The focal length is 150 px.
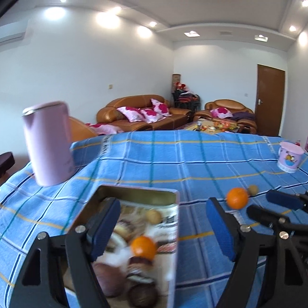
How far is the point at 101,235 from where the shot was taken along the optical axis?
74 mm

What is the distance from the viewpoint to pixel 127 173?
0.367 meters

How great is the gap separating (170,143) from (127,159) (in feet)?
0.459

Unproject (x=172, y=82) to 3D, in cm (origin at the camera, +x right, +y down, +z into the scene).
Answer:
(53.2, -226.9, 414.0)

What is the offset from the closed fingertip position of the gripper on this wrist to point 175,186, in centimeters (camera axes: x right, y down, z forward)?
(4.1, 3.1, 18.5)

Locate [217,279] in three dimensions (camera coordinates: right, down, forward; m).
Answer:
(0.079, 0.161, 0.119)

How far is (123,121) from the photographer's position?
2250 millimetres

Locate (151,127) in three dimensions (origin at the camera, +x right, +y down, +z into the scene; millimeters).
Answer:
(-45, -418, 2252)

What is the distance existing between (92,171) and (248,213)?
0.359 metres

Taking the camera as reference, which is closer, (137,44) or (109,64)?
(109,64)

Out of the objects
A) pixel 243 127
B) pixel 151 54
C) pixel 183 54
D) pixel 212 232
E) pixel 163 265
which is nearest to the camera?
pixel 163 265

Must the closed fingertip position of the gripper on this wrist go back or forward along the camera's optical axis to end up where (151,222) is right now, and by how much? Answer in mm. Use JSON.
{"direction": "forward", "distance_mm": 89}

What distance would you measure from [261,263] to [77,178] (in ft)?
1.395

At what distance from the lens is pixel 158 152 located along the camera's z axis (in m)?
0.433

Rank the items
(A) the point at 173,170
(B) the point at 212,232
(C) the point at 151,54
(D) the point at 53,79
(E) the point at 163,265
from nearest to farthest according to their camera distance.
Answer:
(E) the point at 163,265, (B) the point at 212,232, (A) the point at 173,170, (D) the point at 53,79, (C) the point at 151,54

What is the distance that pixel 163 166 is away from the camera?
390 mm

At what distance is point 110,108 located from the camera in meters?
2.341

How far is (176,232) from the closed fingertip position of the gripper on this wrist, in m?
0.065

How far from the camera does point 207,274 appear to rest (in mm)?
131

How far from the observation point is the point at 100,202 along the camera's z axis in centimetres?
25.8

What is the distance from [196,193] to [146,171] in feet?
0.480

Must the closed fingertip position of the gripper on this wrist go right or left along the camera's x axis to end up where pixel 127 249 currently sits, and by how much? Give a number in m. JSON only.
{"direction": "left", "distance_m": 0.048}

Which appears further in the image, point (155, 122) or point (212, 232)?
point (155, 122)

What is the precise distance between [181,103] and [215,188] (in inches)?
150.56

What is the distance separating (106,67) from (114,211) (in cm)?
288.7

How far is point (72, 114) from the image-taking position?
2.013m

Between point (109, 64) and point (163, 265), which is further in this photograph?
point (109, 64)
